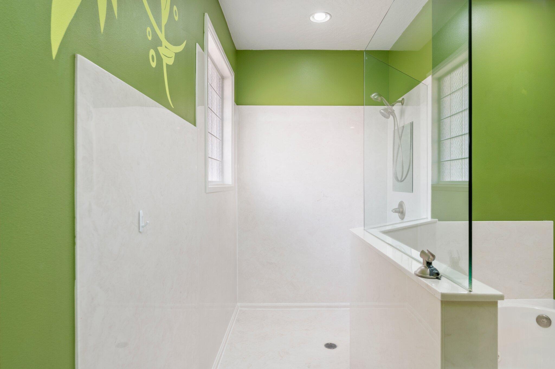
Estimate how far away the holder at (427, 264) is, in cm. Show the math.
Opposite edges: (427, 249), (427, 278)
Actual size ≈ 8.4 cm
Apparent size = 278 - 249 = 29 px
Focal length ≈ 310 px
Distance from the camera = focal length × actual size / apparent size = 310 × 8.4 / 29 = 89.8 cm
